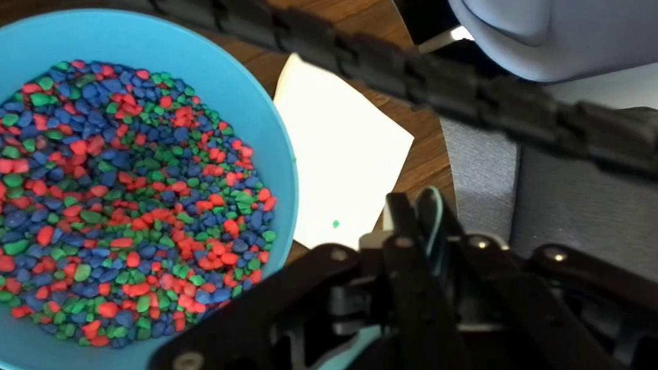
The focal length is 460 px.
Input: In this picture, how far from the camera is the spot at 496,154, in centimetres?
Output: 133.1
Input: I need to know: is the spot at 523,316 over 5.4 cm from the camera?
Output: Yes
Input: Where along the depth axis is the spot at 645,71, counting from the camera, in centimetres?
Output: 148.3
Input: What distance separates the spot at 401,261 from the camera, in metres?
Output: 0.117
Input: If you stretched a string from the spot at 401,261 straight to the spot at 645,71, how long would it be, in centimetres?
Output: 174.4
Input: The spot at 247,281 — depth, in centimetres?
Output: 24.9
